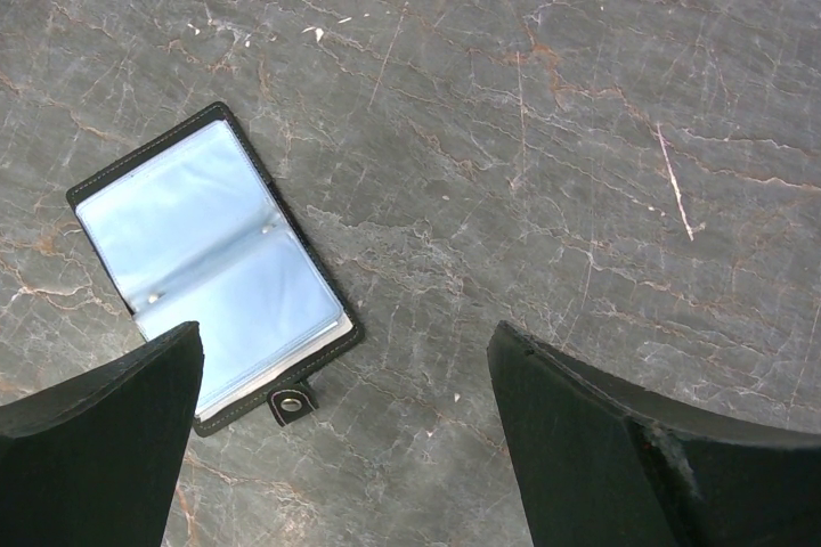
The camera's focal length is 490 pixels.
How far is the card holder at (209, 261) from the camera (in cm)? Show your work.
True size ≈ 10.1 cm
Edges: (140, 330), (302, 233)
Size in the image = √((302 − 140)² + (330 − 233)²) = 189 px
Distance from the camera = focal length × true size / size in the image = 490 × 10.1 / 189 = 26.2 cm
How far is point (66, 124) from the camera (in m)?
0.28
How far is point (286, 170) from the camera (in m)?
0.28
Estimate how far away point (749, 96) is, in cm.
27.9
